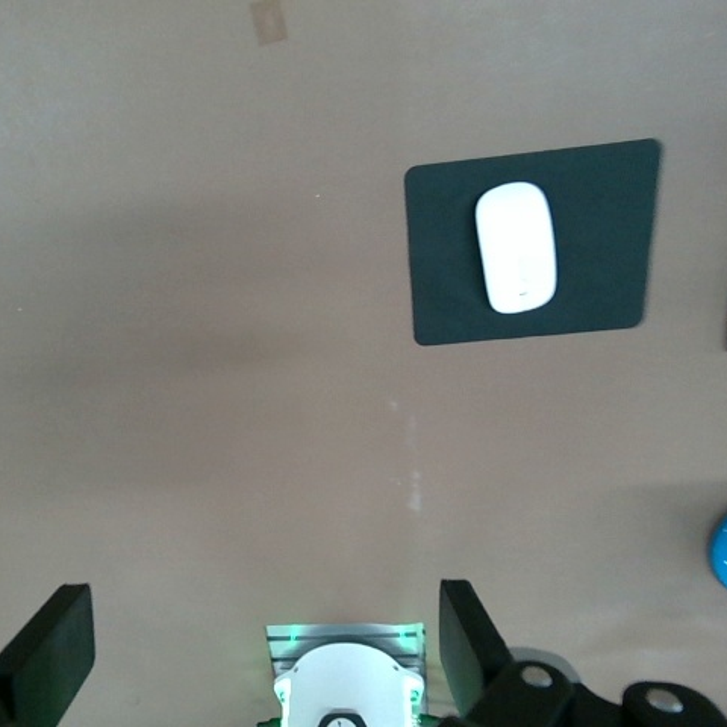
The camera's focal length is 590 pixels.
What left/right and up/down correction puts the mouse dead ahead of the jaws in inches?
7 inches right, 5 inches up.
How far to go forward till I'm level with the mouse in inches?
14 inches.
